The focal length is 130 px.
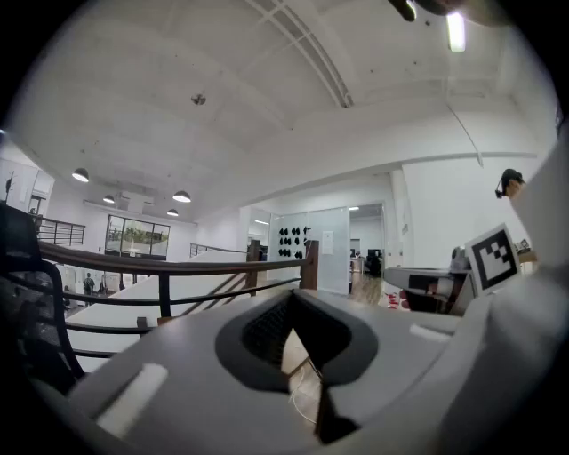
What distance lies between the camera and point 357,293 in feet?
10.785

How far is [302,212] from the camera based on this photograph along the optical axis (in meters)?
4.459

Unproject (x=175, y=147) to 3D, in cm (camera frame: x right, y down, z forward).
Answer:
(-296.9, -208.6, 261.1)

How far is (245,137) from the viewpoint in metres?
2.736

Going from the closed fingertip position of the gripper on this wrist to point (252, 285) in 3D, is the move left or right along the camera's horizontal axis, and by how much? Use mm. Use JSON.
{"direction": "left", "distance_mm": 754}

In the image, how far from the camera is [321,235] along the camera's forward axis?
397.3 centimetres

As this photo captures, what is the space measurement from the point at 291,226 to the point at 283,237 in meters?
0.530

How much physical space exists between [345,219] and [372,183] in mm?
1236

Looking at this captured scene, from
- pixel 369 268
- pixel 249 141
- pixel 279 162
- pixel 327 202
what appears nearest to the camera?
pixel 279 162

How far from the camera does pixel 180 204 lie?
16.838 feet

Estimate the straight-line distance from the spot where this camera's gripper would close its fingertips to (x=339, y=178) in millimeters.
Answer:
1999

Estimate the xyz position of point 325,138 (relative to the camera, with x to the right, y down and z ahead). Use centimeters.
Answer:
(61.6, -145.2, 191.7)

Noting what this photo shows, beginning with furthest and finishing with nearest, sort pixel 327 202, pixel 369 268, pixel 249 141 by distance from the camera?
1. pixel 369 268
2. pixel 327 202
3. pixel 249 141

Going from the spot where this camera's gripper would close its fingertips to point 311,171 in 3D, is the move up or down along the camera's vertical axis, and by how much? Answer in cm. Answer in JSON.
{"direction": "up", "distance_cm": 91.2}

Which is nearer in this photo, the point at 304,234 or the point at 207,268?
the point at 207,268

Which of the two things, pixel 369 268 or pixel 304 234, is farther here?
pixel 369 268

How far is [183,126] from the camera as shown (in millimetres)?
2105

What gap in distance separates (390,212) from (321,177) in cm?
234.0

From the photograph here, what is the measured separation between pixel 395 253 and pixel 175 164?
6025mm

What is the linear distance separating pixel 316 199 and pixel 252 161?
221.5 centimetres

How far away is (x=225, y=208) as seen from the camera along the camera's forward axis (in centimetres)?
370.6

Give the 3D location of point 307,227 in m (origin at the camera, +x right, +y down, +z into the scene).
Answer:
(0.619, 0.039, 4.310)

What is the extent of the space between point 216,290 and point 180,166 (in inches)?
152.91

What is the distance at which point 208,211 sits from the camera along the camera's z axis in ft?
14.530

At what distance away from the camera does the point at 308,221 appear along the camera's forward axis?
432.7 centimetres

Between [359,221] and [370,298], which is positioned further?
[359,221]

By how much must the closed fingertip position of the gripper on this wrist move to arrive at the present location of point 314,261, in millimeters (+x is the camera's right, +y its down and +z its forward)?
(365, 447, 1747)
